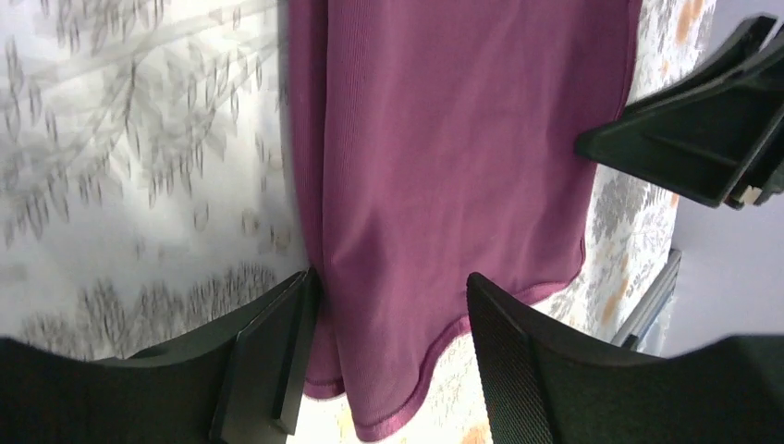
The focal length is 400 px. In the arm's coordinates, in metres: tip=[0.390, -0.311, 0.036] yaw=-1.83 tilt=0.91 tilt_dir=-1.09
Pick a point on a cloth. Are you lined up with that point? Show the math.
Cloth: pixel (450, 92)
Going straight down, the gripper lands at: (373, 269)
Offset right in the image ≈ 0.054 m
Offset up in the image ≈ 0.066 m
Image right, in the arm's axes = (cos(yaw), sin(yaw)) = (cos(-1.83), sin(-1.83)) = (-0.256, -0.967)
Image up, in the arm's axes = (-sin(yaw), cos(yaw)) = (0.967, -0.256)
Move = offset right * image right + offset up * image up = 0.054 * (-0.256, -0.967) + 0.066 * (0.967, -0.256) = (0.050, -0.069) m
Goal = tip + move = (0.390, -0.311) + (0.050, -0.069) = (0.440, -0.380) m
Distance to move = sqrt(0.050^2 + (-0.069)^2) = 0.085 m
Lined up (within 0.02 m)? 0.085 >= 0.02, so no
